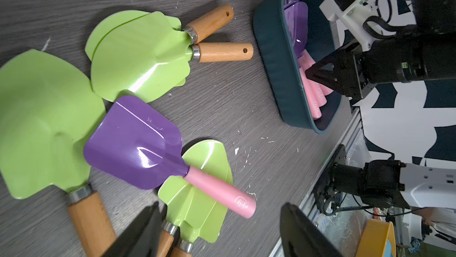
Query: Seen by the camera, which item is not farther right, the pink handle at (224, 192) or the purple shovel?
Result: The purple shovel.
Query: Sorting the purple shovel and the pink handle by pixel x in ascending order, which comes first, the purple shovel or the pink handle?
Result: The purple shovel.
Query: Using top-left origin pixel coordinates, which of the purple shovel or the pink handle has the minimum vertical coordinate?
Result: The purple shovel.
